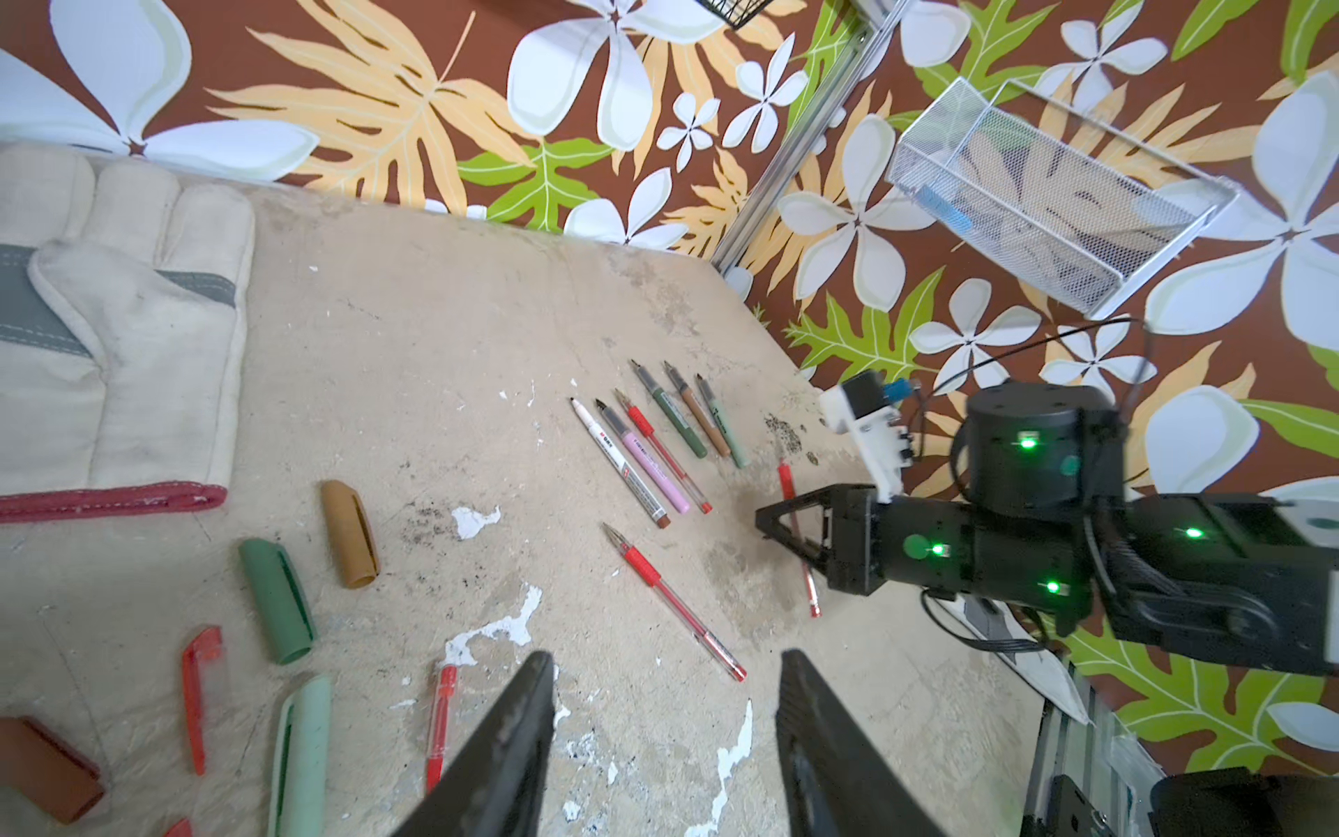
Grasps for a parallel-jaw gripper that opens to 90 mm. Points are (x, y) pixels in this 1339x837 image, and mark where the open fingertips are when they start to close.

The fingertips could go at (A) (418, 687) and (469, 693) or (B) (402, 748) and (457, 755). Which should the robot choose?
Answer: A

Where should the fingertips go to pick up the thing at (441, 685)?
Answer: [[411, 688], [474, 698]]

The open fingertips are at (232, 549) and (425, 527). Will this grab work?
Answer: No

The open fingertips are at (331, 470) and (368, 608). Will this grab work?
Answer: Yes

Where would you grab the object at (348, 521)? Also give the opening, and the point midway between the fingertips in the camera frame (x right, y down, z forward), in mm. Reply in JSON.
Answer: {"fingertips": [[333, 476], [365, 601]], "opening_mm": 72, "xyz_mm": [-171, 61, 252]}

